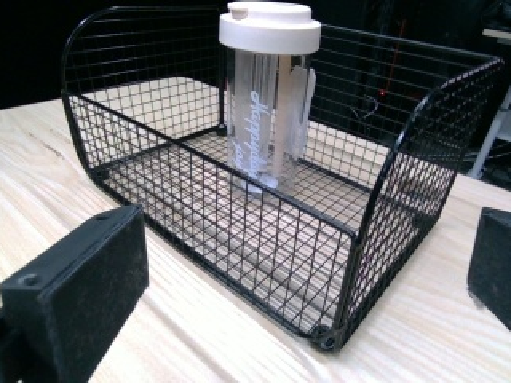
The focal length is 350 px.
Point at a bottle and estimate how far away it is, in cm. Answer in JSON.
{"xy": [269, 31], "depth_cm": 25.7}
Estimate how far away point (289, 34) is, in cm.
26.2
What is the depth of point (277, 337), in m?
0.237
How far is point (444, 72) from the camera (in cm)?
148.0
